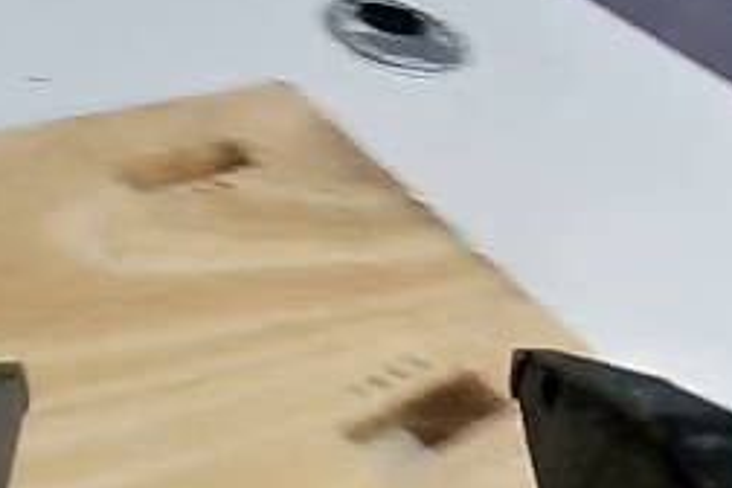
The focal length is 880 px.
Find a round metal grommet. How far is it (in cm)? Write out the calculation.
Position in the image: (396, 36)
Edge pixels: (326, 11), (467, 57)
Span in pixels = √((467 − 326)² + (57 − 11)²) = 148 px
True span ≈ 5.8 cm
Distance = focal length × true span ÷ span in pixels = 880 × 5.8 ÷ 148 = 34.5 cm
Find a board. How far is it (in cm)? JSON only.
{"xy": [271, 474], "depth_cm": 17.4}
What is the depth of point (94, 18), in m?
0.294
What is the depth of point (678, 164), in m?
0.330
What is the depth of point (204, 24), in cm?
31.0
